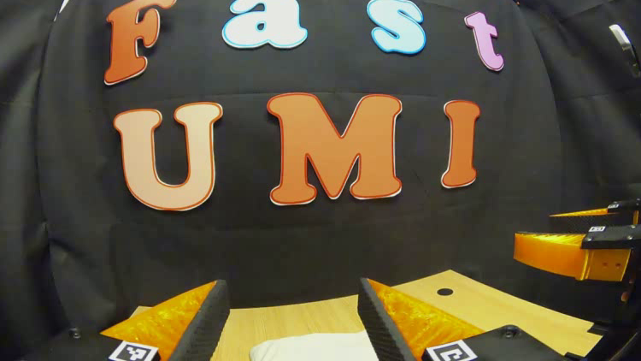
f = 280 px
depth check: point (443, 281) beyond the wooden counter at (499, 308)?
Yes.
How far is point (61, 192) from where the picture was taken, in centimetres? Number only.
51.9
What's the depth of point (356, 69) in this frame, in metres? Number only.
0.702
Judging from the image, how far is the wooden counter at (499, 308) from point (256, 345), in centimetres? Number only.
72.1
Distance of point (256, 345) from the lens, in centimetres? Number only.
55.0
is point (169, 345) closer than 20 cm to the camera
Yes.
